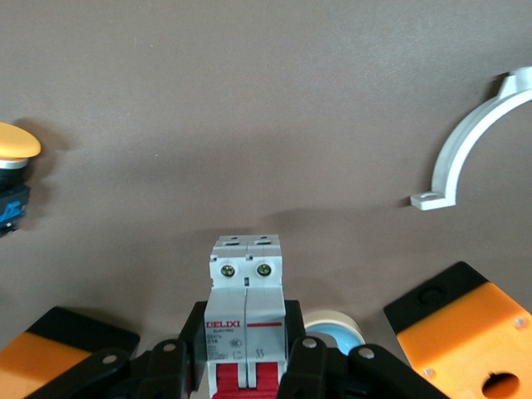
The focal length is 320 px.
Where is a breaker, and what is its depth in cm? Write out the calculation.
Pixel: (244, 312)
Edges: (205, 318), (285, 314)
Span in pixels = sqrt((285 - 205)^2 + (318 - 314)^2) = 80 px
Real span ≈ 3.5 cm
Distance = focal length * real span / span in pixels = 320 * 3.5 / 80 = 14.0 cm
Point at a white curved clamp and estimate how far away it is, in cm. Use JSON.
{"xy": [514, 93], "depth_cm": 18.9}
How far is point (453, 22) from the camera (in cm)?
18.9
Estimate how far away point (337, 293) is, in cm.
23.9
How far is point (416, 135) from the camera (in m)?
0.207
